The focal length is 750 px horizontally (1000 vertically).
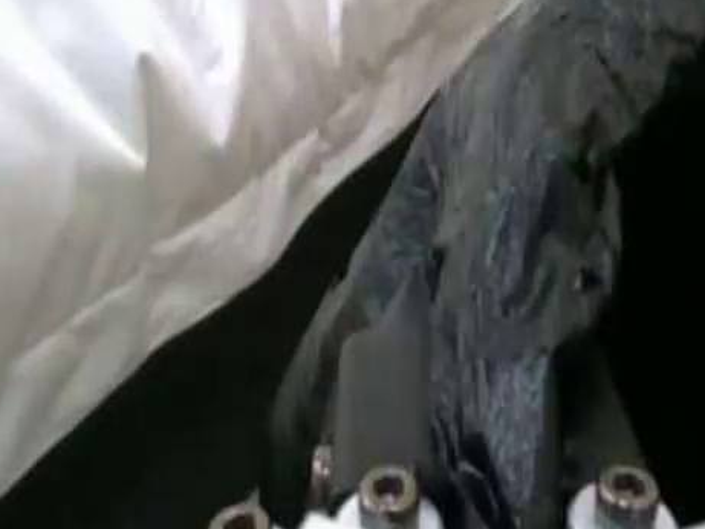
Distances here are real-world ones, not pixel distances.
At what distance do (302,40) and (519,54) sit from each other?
0.293 metres

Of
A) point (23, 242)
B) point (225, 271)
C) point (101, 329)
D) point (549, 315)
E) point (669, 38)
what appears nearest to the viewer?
point (549, 315)

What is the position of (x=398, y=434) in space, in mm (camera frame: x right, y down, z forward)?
(7, 18, 104)

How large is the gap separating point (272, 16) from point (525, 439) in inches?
12.44

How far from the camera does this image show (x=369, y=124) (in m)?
0.491

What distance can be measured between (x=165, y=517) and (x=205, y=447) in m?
0.037

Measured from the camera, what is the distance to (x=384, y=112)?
0.504 m

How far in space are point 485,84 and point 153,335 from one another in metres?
0.231

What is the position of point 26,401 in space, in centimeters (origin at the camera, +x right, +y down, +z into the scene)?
(-11.3, 3.6, 26.4)

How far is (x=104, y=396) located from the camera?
12.08 inches

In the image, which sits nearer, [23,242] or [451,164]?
[451,164]

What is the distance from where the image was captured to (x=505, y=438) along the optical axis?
0.324 ft

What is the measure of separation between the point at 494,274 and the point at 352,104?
14.62 inches

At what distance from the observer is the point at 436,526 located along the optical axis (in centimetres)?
9.5

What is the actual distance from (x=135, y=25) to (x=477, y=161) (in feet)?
0.711

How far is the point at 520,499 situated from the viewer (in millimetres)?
95

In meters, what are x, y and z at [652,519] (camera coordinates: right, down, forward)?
(0.037, 0.023, 0.088)

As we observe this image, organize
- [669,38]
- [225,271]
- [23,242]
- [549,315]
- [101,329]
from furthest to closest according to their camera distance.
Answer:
[225,271], [101,329], [23,242], [669,38], [549,315]

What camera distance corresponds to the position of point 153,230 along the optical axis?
0.313 meters

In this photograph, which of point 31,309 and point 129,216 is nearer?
point 31,309

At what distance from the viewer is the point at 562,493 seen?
3.86 inches

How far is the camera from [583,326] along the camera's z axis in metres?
0.106

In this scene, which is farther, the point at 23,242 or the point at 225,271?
the point at 225,271
